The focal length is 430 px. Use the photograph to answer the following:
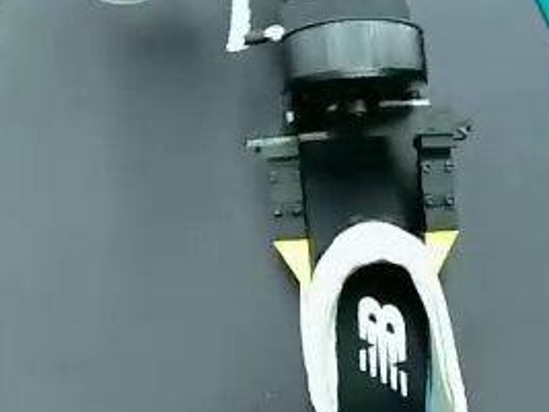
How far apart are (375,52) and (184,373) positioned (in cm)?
24.3

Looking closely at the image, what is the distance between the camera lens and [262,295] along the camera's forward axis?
0.982ft

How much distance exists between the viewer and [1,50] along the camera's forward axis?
0.43 m

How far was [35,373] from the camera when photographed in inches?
12.04

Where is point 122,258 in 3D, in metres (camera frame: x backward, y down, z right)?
(-0.323, 0.037, -0.119)

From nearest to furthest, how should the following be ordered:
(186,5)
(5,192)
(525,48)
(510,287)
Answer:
(510,287)
(525,48)
(5,192)
(186,5)

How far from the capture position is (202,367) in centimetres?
29.0

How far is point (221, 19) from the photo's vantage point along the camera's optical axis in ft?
1.26

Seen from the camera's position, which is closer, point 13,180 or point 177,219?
point 177,219

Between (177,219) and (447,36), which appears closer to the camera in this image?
(177,219)

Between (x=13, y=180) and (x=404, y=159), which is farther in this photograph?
(x=13, y=180)

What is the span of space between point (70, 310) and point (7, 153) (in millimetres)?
186

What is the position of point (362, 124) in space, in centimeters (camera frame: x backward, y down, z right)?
(-24.3, -4.8, 4.9)

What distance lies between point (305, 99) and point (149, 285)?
178mm

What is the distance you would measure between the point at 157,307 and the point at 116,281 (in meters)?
0.04

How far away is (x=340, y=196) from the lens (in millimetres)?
313

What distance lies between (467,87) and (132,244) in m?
0.30

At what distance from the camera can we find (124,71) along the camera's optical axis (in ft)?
1.25

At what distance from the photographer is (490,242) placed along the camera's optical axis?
0.29 meters

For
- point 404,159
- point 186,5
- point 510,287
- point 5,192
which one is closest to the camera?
point 510,287

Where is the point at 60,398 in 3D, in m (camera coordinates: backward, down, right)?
(-0.297, 0.145, -0.180)

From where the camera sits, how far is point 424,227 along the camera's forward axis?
25.1 cm

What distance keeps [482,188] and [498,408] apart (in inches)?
6.49
